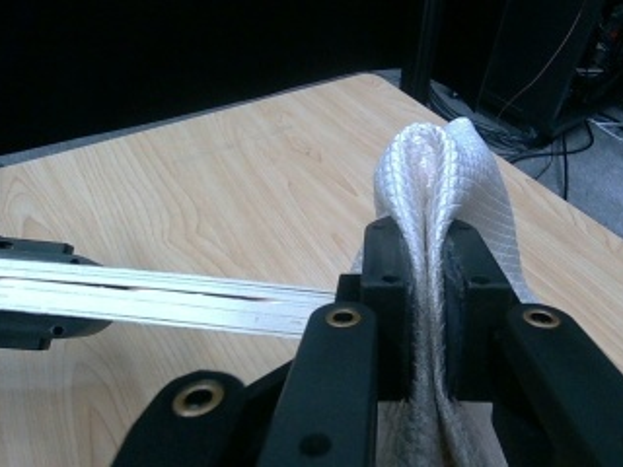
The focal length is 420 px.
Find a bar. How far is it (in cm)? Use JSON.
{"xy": [156, 287], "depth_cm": 11.9}
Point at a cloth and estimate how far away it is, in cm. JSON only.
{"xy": [444, 176], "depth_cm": 10.9}
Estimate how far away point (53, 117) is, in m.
1.11
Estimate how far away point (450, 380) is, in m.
0.08
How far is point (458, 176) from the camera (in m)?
0.11
